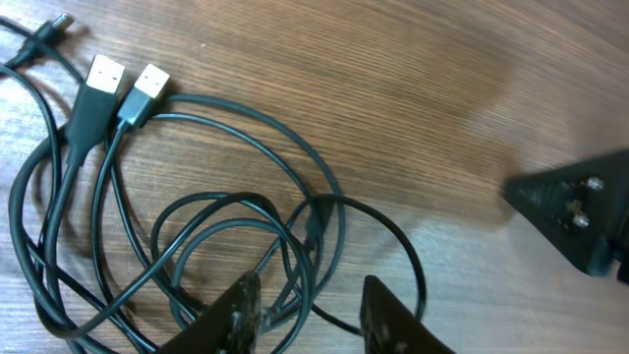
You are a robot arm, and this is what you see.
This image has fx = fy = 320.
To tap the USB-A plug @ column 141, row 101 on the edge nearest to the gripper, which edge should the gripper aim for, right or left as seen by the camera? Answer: Right.
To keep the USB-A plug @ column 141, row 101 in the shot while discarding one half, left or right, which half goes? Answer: Right.
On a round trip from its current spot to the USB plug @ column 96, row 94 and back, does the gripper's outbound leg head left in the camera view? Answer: Yes.
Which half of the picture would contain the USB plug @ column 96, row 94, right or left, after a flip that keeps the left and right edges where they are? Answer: Left.
